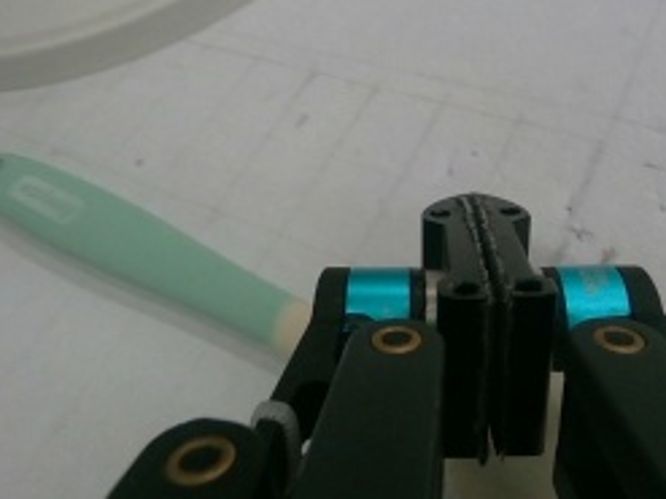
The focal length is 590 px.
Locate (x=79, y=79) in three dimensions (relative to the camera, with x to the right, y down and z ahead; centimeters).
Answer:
(-7.7, -5.2, 18.8)

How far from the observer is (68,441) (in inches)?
5.01

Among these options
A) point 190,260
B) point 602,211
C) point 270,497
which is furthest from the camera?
point 190,260

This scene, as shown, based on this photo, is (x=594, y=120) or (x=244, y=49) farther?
(x=244, y=49)

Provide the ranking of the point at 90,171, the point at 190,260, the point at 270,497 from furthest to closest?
1. the point at 90,171
2. the point at 190,260
3. the point at 270,497

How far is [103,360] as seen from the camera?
13.4 cm

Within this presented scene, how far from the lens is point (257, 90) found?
165 mm

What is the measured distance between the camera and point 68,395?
0.132 metres

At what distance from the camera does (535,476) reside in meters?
0.090

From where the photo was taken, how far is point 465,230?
91 mm

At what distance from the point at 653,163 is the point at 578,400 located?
0.254ft

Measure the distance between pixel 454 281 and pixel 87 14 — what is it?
16.0 centimetres

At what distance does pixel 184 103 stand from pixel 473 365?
12.5cm

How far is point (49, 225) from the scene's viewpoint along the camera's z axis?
0.522 feet

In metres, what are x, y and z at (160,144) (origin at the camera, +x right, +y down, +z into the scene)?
(-0.046, -0.029, 0.164)

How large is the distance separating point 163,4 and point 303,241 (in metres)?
0.093

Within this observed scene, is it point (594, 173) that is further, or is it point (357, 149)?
point (357, 149)

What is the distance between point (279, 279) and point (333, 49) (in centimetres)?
7.3

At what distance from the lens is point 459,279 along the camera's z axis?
0.078m

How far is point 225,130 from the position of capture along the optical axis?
16.1 centimetres

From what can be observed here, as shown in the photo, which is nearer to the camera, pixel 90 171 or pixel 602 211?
pixel 602 211

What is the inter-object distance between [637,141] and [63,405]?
0.137m

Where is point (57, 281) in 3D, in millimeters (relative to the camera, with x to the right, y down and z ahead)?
(-65, 7, 149)
